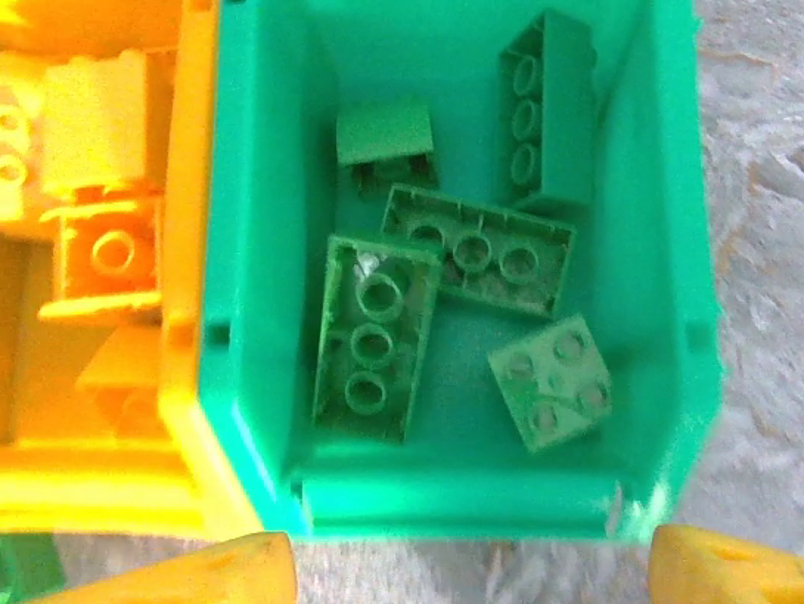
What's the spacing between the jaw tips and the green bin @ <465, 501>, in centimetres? Distance from the claw tips to the green bin @ <465, 501> is estimated at 7 centimetres.
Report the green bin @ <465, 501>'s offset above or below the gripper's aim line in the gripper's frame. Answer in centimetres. For the arm to point straight at the green bin @ <465, 501>, its up/down shift in the gripper's own frame is 4 centimetres down.
